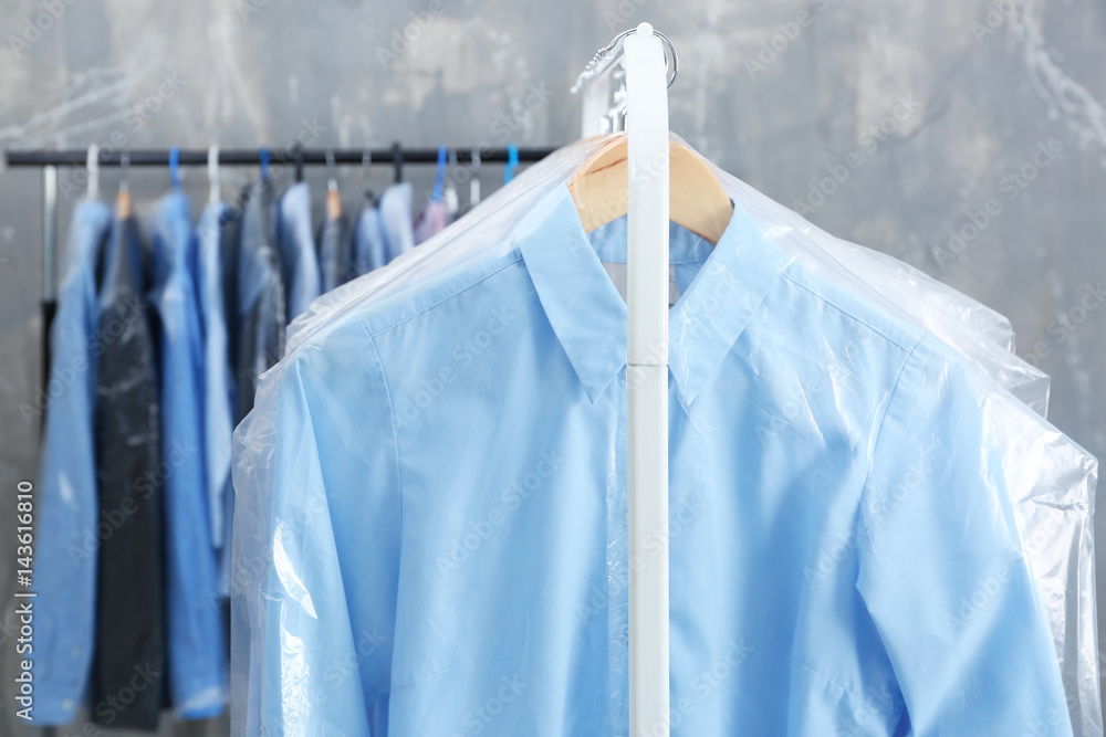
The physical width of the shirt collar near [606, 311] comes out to 19.0 centimetres.
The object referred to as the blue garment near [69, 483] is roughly 68.5 centimetres long.
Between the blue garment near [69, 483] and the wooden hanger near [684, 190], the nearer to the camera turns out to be the wooden hanger.
